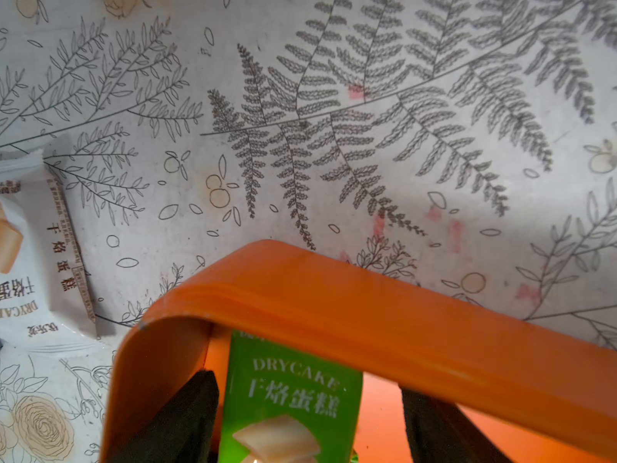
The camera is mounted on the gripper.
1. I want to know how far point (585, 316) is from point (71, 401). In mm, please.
239 millimetres
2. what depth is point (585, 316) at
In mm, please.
99 millimetres
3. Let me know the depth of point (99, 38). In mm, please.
104 millimetres
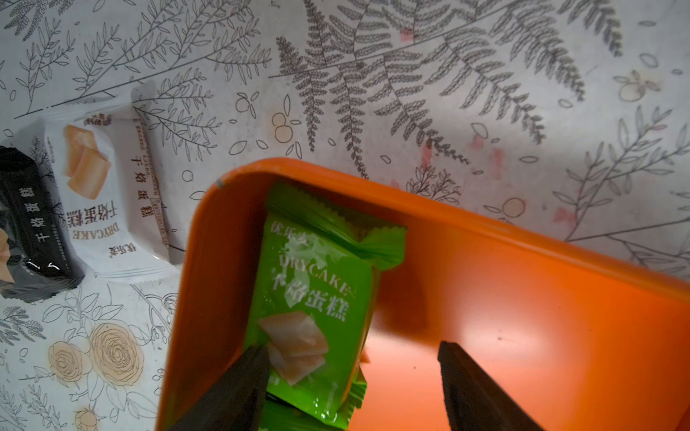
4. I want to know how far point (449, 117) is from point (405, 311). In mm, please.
82 millimetres
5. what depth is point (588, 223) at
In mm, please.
98 millimetres
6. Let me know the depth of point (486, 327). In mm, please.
107 millimetres
